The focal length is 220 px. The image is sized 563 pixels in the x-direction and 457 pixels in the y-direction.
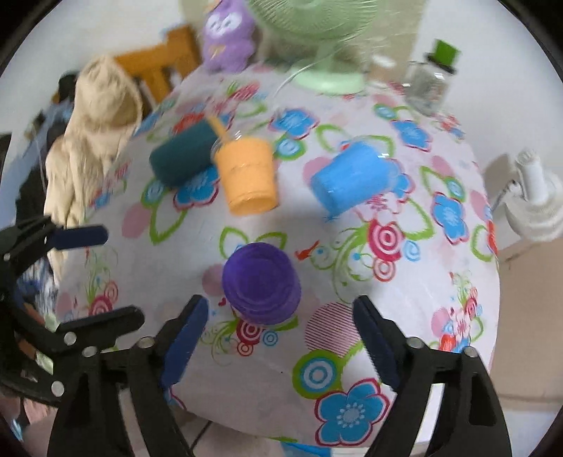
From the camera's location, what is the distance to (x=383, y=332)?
0.079m

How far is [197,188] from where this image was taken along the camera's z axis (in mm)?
273

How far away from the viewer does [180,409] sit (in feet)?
0.558

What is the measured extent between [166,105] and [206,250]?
370 mm

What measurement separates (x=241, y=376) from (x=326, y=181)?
0.217m

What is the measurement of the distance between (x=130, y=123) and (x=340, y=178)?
770 millimetres

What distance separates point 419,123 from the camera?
32.6cm

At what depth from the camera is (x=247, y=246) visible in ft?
0.510

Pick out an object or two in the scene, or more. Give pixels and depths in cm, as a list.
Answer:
- blue cup [352, 178]: 20.6 cm
- orange cup [247, 176]: 21.0 cm
- dark teal cup [185, 155]: 24.2 cm
- purple cup [261, 283]: 14.6 cm

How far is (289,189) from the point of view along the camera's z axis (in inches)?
10.48

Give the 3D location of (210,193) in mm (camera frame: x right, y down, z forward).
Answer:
(-91, -61, 269)

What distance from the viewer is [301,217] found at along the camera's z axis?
0.826ft

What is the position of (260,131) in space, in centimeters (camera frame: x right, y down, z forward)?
(-3.0, -17.0, 30.9)

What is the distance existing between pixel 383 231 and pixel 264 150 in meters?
0.168

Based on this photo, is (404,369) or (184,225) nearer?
(404,369)

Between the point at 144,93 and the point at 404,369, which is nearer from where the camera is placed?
the point at 404,369

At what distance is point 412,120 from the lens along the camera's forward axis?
0.329 metres
